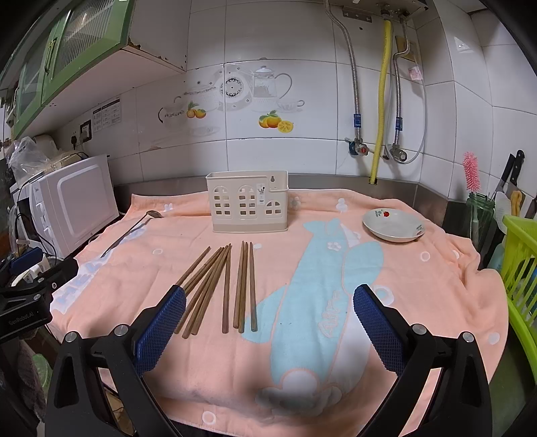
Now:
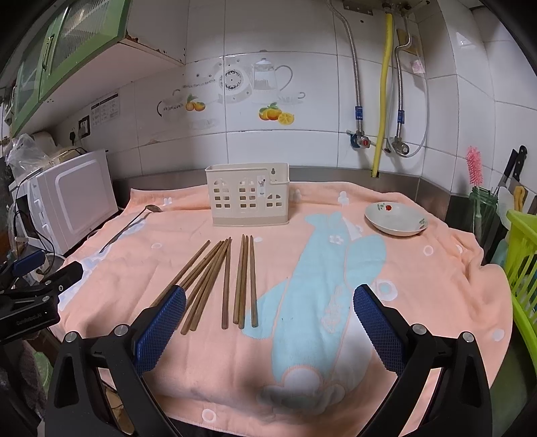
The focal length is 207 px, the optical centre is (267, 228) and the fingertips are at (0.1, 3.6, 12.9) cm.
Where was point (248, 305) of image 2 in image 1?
[248, 310]
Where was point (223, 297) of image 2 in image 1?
[223, 302]
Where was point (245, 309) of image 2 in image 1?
[244, 314]
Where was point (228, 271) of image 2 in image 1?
[228, 277]
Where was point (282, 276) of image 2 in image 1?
[280, 282]
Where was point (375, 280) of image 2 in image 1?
[372, 286]
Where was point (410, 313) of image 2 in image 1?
[407, 316]
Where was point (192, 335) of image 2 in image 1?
[193, 339]
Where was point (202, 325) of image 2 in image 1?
[202, 330]
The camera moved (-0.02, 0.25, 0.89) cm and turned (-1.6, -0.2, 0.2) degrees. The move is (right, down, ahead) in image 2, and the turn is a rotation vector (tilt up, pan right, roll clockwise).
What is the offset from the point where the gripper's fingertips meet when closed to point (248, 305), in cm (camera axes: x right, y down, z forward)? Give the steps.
Match in image 1: (248, 310)
Lens distortion: small
Without the rotation = (248, 310) rotated by (1.6, 0.2, -0.2) degrees = (249, 303)
Disparity in y = 303 − 305 = -2 px, too small to triangulate
Depth by eye ≈ 28.6 cm
Right of the camera ≈ -2.8 cm
Down from the camera ≈ 11.1 cm
From the fingertips = (right, down, depth) − fingertips = (-2.8, 11.1, 28.6) − (0.1, 3.6, 12.9) = (-2.9, 7.5, 15.7) cm
Between the fingers? no
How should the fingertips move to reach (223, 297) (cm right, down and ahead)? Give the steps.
Match in image 1: (223, 302)
Lens distortion: small
Without the rotation = (223, 302) rotated by (1.6, 0.2, -0.2) degrees = (224, 296)
Disparity in x = 224 − 223 = 1 px, too small to triangulate
Depth by eye ≈ 29.6 cm
Right of the camera ≈ -6.7 cm
Down from the camera ≈ 10.3 cm
From the fingertips = (right, down, depth) − fingertips = (-6.7, 10.3, 29.6) − (0.1, 3.6, 12.9) = (-6.8, 6.7, 16.7) cm
Between the fingers? no
